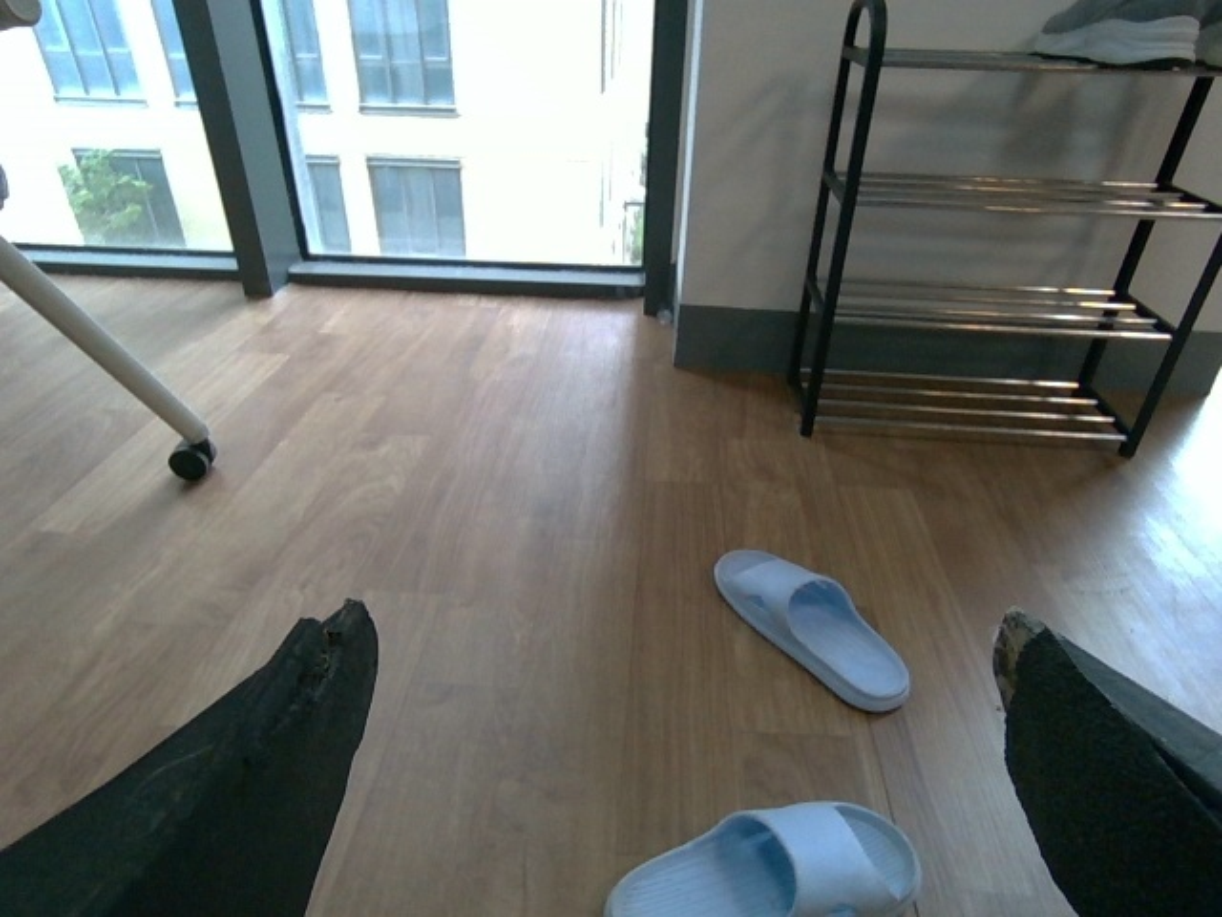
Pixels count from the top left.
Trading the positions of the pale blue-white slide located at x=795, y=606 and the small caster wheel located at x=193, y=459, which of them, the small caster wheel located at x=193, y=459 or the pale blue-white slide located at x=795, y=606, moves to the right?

The small caster wheel.

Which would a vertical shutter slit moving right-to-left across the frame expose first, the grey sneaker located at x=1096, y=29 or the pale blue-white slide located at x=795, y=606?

The grey sneaker.

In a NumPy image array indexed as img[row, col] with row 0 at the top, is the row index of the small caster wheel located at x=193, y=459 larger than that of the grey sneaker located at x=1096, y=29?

Yes.

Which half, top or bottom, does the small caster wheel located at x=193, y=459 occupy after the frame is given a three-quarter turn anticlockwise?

Top.

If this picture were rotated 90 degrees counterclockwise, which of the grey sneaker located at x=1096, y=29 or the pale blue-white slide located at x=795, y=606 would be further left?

The grey sneaker.

